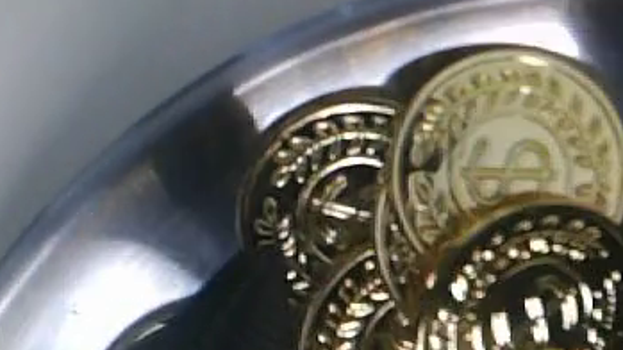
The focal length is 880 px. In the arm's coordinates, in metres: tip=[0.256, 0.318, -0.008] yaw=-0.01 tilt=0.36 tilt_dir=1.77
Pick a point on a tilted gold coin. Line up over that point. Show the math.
Tilted gold coin: at (523, 318)
Going straight down, the gripper lands at: (456, 310)
Error right in the picture ~ 0.009 m
Error up in the picture ~ 0.000 m
Picture right, in the arm's axes = (cos(yaw), sin(yaw)) = (cos(-0.01), sin(-0.01)) = (1.000, -0.010)
Picture up, in the arm's axes = (-sin(yaw), cos(yaw)) = (0.010, 1.000)
Move = error right * picture right + error up * picture up = 0.009 * (1.000, -0.010) + 0.000 * (0.010, 1.000) = (0.009, 0.000) m
New position = tip + move = (0.256, 0.318) + (0.009, 0.000) = (0.265, 0.318) m
Distance to move = sqrt(0.009**2 + 0.000**2) = 0.009 m
Lined up to begin with (within 0.02 m)? 0.009 < 0.02, so yes
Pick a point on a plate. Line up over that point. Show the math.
Plate: at (111, 241)
Going straight down, the gripper lands at: (456, 310)
Error right in the picture ~ -0.050 m
Error up in the picture ~ 0.007 m
Picture right, in the arm's axes = (cos(yaw), sin(yaw)) = (cos(-0.01), sin(-0.01)) = (1.000, -0.010)
Picture up, in the arm's axes = (-sin(yaw), cos(yaw)) = (0.010, 1.000)
Move = error right * picture right + error up * picture up = -0.050 * (1.000, -0.010) + 0.007 * (0.010, 1.000) = (-0.050, 0.007) m
New position = tip + move = (0.256, 0.318) + (-0.050, 0.007) = (0.206, 0.325) m
Distance to move = sqrt((-0.050)**2 + 0.007**2) = 0.050 m
Lined up to begin with (within 0.02 m)? 0.050 >= 0.02, so no
